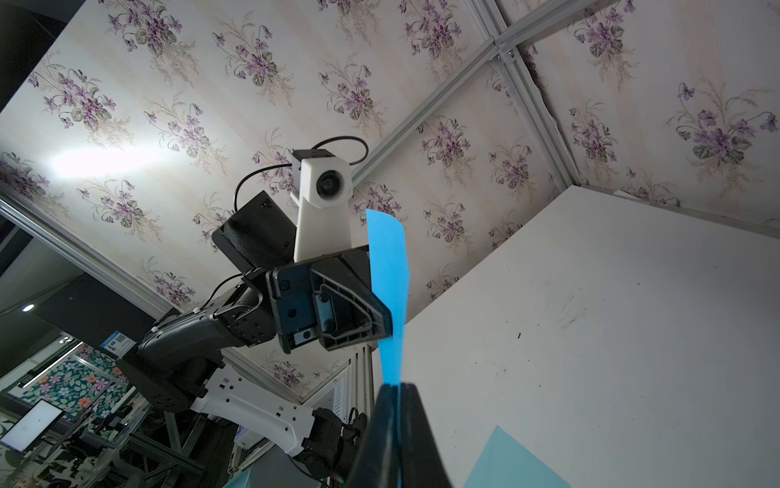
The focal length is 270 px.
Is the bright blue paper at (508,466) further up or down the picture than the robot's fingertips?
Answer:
The bright blue paper at (508,466) is further down in the picture.
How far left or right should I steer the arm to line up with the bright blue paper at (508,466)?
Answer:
That's 16.4cm to the right.
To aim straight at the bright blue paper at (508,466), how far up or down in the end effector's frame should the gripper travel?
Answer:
I'd say 35.7cm down.
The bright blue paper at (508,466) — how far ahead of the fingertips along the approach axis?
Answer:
About 15.7cm.
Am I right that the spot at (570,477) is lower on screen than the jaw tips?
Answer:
Yes.
